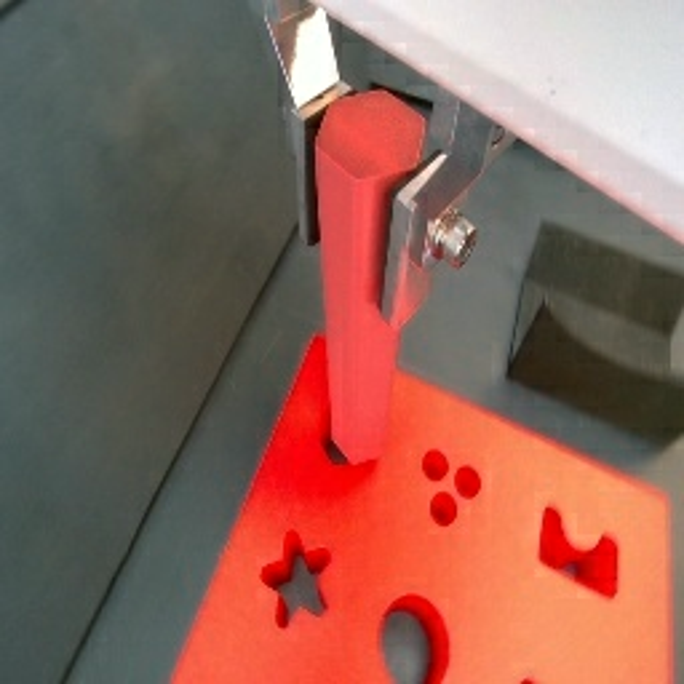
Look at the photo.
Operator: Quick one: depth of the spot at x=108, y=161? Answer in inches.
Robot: 11.0 inches
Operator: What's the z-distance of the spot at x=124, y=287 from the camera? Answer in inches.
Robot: 11.1 inches
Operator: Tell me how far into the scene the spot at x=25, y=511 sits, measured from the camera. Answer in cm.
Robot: 23.8 centimetres
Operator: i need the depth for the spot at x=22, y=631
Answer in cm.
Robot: 23.4 centimetres
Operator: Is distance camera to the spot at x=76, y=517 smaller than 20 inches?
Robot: yes
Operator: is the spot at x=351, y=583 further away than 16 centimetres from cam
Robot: yes
